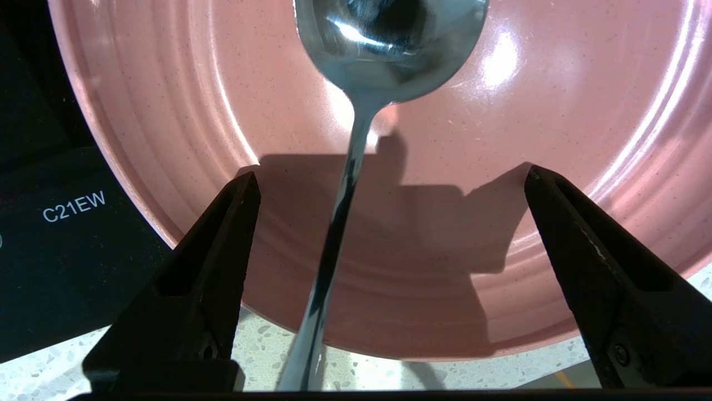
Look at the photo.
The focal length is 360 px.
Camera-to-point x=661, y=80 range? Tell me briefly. About 4.4 inches.
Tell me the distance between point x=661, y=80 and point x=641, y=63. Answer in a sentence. It's about 0.3 inches.
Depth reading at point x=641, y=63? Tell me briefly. Close to 4.4 inches.
